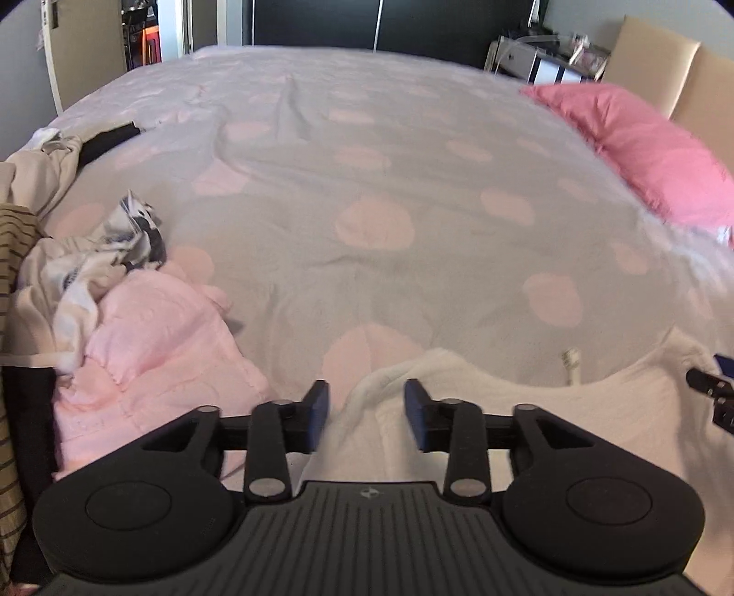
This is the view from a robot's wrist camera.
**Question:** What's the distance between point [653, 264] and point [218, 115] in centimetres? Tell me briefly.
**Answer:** Roughly 70.1 centimeters.

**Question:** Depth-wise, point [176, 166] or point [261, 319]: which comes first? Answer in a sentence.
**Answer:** Point [261, 319] is closer.

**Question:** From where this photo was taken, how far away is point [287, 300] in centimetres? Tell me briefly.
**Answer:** About 24.1 centimeters.

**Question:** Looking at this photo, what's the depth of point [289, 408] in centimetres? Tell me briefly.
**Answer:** Roughly 10.2 centimeters.

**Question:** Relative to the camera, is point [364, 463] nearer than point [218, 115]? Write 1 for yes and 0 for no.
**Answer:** 1

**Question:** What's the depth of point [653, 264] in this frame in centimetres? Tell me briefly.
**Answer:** Approximately 35.8 centimeters.

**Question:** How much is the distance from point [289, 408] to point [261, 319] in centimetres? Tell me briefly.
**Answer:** Just about 13.7 centimeters.

